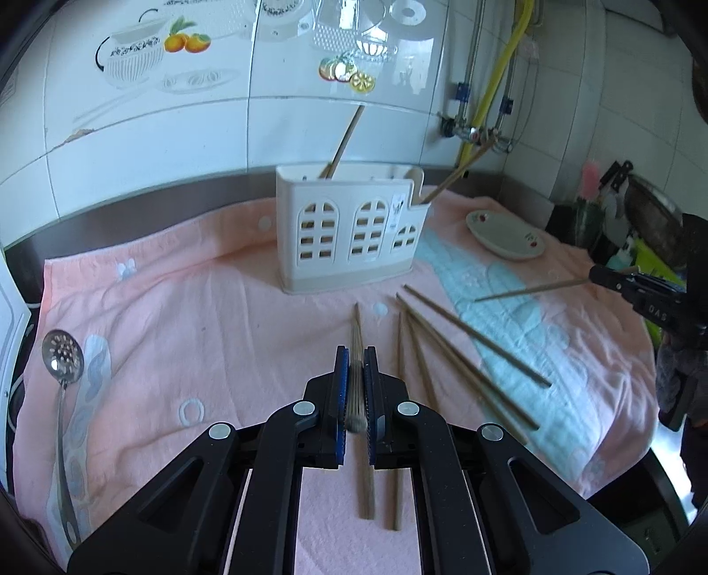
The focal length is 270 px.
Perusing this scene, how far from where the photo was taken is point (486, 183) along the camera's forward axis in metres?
0.600

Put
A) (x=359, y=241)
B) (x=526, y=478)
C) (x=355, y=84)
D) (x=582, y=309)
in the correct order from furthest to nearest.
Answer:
(x=582, y=309) → (x=355, y=84) → (x=359, y=241) → (x=526, y=478)

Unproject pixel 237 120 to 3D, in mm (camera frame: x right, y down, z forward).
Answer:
(-165, -229, 300)

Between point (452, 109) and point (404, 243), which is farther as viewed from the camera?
point (452, 109)

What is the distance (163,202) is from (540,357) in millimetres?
547

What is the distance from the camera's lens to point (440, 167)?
519 millimetres

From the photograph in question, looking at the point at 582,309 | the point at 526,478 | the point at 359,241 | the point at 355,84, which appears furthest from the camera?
the point at 582,309

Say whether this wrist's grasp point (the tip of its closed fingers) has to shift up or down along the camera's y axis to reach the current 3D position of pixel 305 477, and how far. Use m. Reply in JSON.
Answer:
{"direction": "down", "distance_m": 0.112}

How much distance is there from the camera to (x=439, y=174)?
1.672ft

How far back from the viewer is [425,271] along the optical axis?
40.7 centimetres

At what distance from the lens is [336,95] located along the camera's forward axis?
0.342 metres

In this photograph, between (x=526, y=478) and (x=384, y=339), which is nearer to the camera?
(x=526, y=478)

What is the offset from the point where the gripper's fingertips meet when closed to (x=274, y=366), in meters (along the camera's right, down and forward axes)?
(-0.078, 0.042, 0.114)

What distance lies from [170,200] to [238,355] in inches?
9.37

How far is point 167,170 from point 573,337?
65.2 cm

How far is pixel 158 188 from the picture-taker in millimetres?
282

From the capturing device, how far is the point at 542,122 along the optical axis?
481 millimetres

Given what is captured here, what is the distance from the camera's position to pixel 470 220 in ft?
1.762

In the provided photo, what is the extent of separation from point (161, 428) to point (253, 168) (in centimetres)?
35.2

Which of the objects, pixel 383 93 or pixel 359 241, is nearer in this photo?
pixel 359 241

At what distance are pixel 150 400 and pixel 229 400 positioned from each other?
0.083 metres

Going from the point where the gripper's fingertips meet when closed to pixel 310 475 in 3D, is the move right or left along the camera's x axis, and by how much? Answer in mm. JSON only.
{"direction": "left", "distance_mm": 35}

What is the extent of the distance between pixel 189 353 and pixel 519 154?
2.693ft

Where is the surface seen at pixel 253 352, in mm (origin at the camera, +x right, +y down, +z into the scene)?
(-103, 66, 252)

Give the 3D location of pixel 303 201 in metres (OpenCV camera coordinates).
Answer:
(-0.053, -0.084, 0.258)

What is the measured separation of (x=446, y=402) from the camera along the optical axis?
237 mm

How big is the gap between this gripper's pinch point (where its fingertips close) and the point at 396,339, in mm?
170
